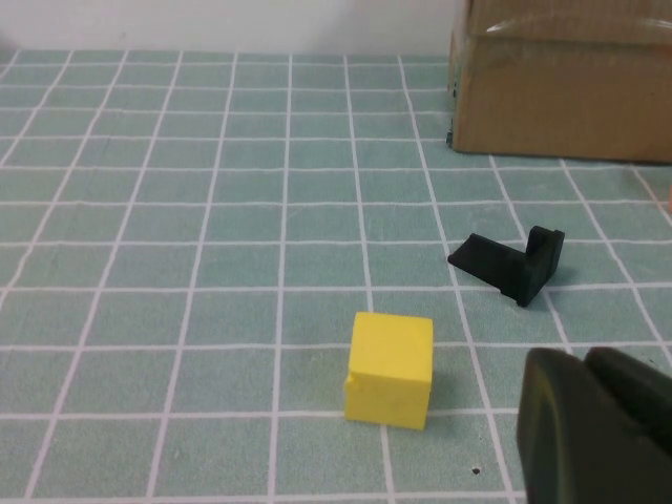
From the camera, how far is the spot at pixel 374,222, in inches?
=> 15.4
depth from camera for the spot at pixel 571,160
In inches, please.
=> 17.5
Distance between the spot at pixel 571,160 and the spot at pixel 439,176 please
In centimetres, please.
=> 9.6
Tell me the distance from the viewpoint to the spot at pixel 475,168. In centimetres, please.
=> 43.8
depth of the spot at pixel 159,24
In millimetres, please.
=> 567
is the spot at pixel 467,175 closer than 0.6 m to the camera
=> yes
